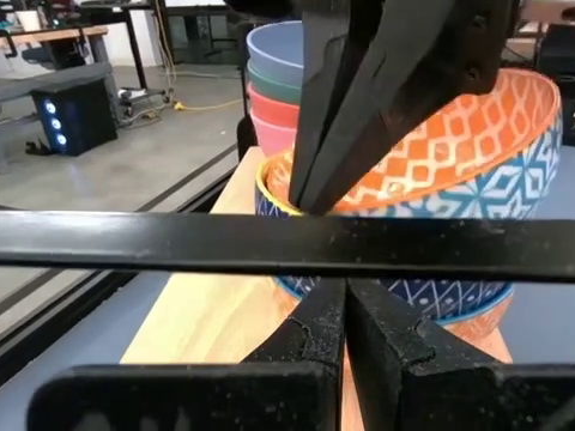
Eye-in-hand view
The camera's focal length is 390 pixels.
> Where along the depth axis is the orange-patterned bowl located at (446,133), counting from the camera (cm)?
around 18.1 centimeters
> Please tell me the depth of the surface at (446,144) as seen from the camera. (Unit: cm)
around 18.2 centimeters
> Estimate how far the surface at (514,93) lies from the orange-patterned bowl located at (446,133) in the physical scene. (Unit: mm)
around 32 millimeters
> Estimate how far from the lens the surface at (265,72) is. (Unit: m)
around 0.267 meters
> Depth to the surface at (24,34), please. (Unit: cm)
around 226.4 centimeters
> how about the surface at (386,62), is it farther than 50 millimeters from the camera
yes
